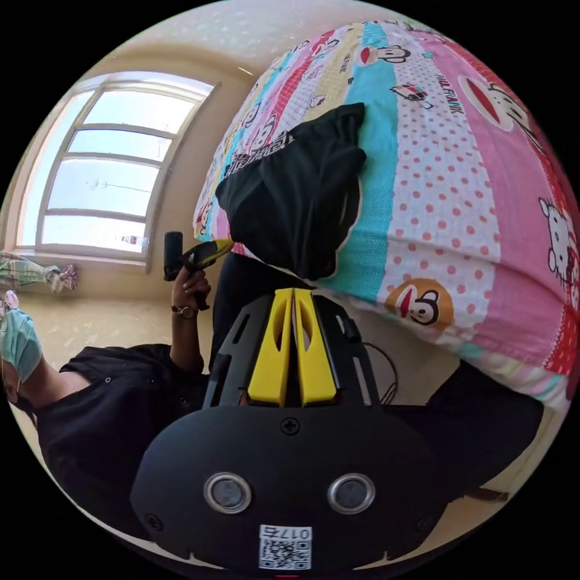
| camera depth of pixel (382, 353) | 28.7 in |
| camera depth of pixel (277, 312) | 3.9 in |
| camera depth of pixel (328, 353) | 2.9 in |
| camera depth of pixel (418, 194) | 5.1 in |
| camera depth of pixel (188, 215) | 45.4 in |
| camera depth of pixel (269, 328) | 3.4 in |
